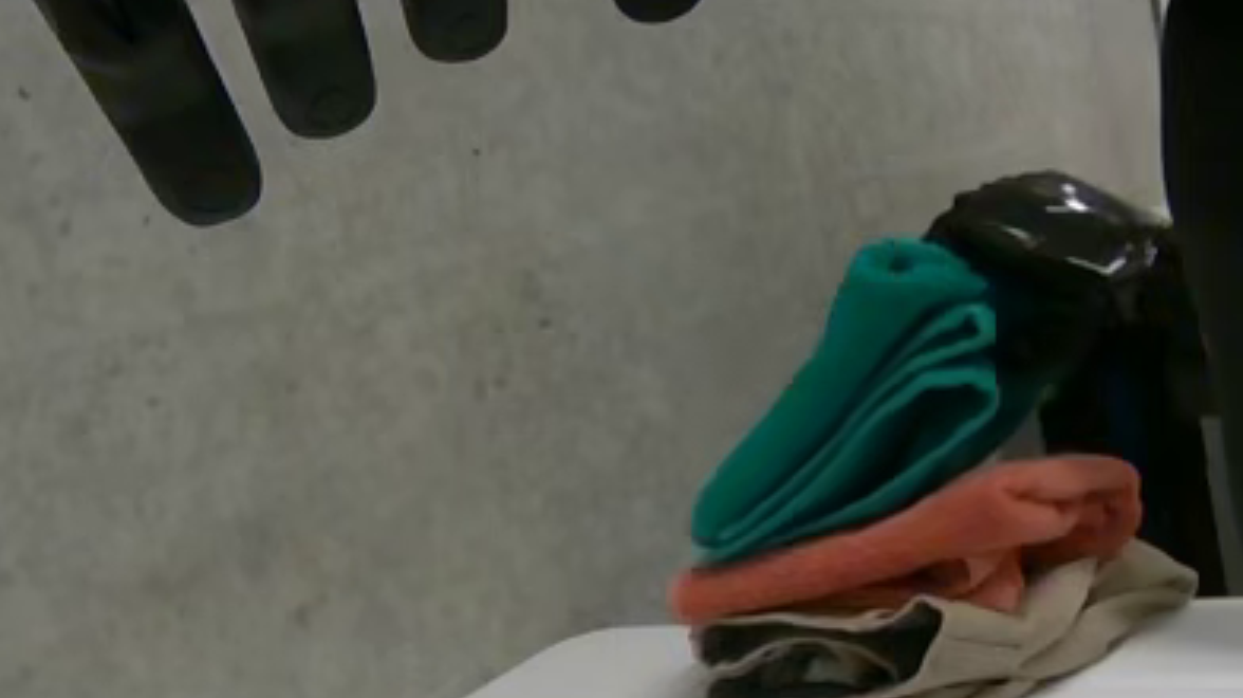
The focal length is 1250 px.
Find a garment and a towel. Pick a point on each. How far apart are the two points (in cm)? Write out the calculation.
Garment: at (921, 674), depth: about 59.1 cm
Towel: at (898, 404), depth: about 60.2 cm
Offset in the image plane: about 12.9 cm
Depth offset = 60.2 - 59.1 = 1.1 cm
Distance = sqrt(offset in the image plane^2 + depth offset^2) = sqrt(12.9^2 + 1.1^2) = 12.9 cm
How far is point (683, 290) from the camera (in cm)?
117.0
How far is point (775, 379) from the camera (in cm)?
128.3
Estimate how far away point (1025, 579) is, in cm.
62.9
